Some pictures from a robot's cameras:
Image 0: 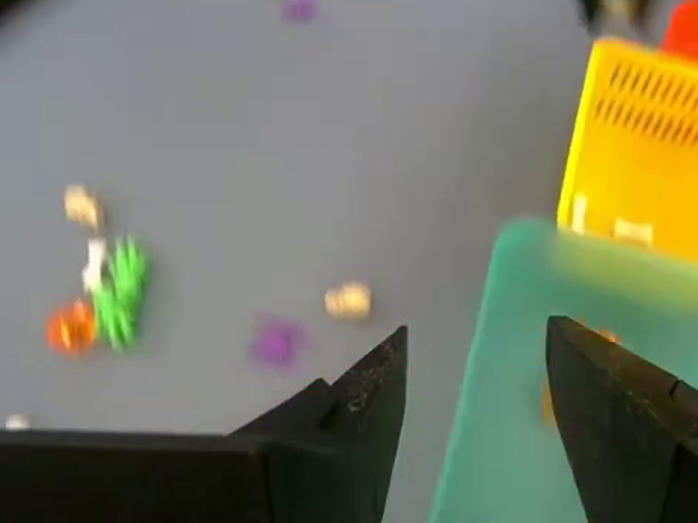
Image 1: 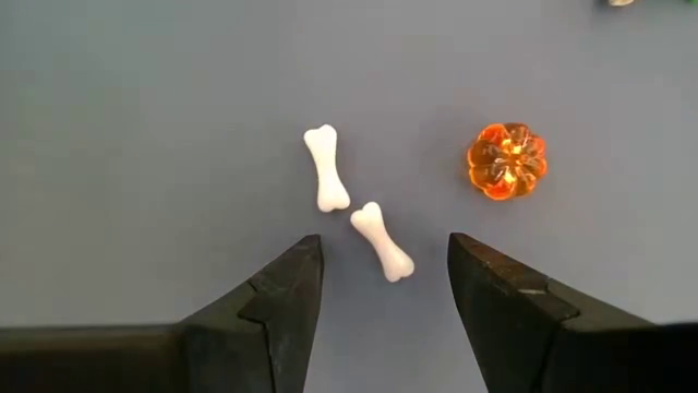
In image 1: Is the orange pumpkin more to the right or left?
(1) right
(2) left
(1) right

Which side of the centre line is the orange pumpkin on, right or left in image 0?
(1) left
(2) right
(1) left

